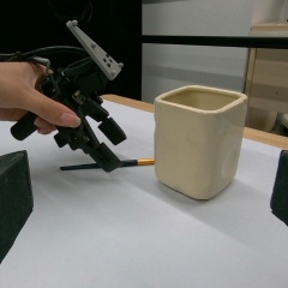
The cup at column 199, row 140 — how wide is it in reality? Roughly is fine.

0.10m

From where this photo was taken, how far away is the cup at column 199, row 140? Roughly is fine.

0.25m

